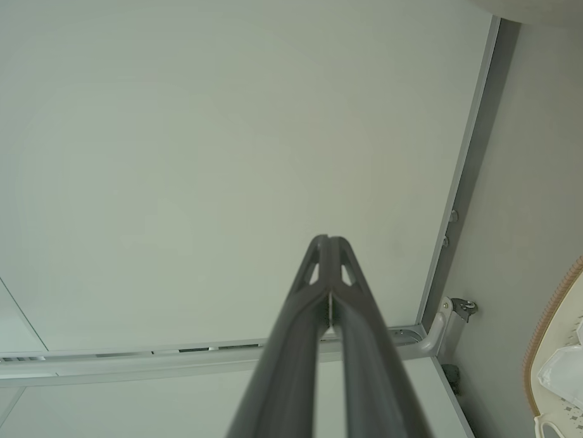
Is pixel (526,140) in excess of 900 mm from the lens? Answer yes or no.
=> No
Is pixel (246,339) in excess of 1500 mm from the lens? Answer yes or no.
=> No
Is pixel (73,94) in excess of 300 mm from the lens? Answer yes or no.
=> Yes
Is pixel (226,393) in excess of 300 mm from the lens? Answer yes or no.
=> Yes
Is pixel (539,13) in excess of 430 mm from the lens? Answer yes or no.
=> No
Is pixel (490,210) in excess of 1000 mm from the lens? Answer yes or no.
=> No
